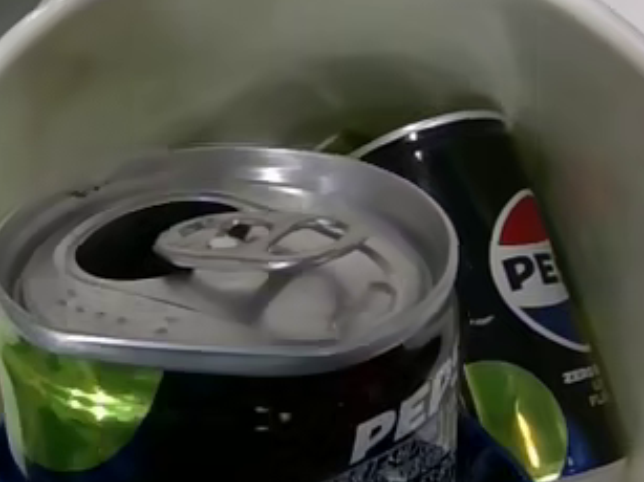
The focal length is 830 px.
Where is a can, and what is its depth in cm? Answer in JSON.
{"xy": [529, 365], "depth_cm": 21.5}
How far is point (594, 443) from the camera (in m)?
0.212
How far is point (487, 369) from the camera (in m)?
0.215
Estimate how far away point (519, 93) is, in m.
0.236
